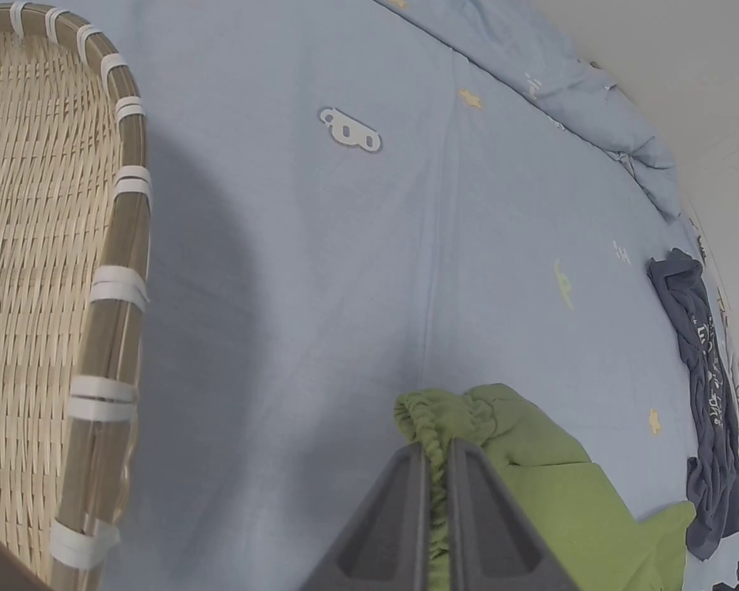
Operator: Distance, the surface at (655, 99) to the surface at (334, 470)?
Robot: 187.7 cm
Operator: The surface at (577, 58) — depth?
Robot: 48.9 cm
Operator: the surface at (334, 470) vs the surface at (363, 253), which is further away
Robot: the surface at (363, 253)
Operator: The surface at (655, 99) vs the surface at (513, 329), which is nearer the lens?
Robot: the surface at (513, 329)
